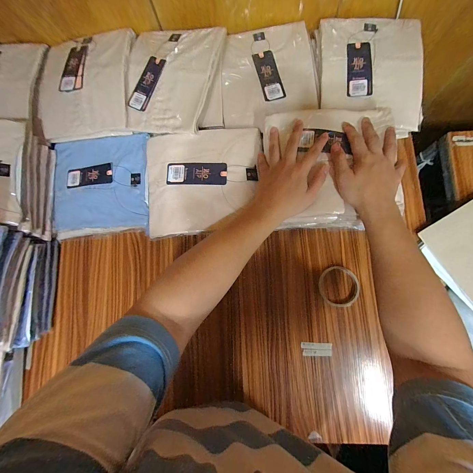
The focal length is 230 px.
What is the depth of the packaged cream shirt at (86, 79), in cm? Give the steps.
Edges: (86, 37), (86, 139)
Actual size ≈ 23.1 cm
Size in pixels = 139 - 37 = 102 px
Distance = focal length * actual size / size in pixels = 230 * 23.1 / 102 = 52.1 cm
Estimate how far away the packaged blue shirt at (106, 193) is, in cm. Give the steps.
Edges: (102, 137), (102, 233)
Actual size ≈ 22.2 cm
Size in pixels = 233 - 137 = 96 px
Distance = focal length * actual size / size in pixels = 230 * 22.2 / 96 = 53.2 cm
